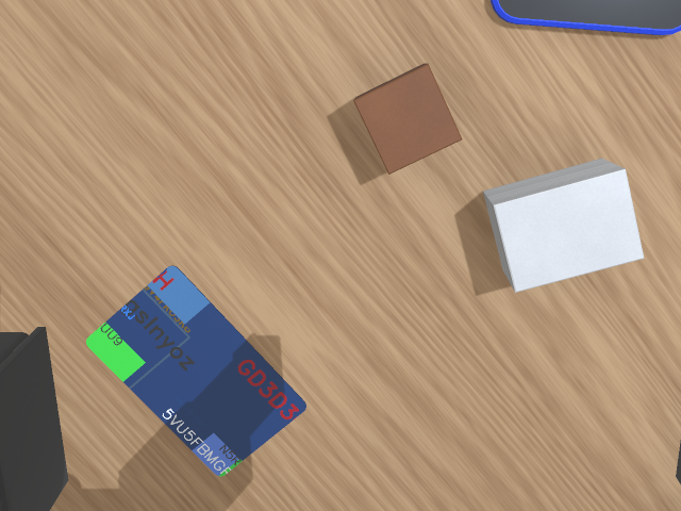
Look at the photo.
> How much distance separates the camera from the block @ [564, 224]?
28.9 cm
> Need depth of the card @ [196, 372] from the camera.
34.6 cm
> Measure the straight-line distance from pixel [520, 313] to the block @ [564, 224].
5.7 cm
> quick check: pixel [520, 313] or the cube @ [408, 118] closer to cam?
the cube @ [408, 118]
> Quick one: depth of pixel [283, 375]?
34.5 cm
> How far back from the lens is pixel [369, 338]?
33.9 cm
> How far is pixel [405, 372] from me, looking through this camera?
34.2 cm
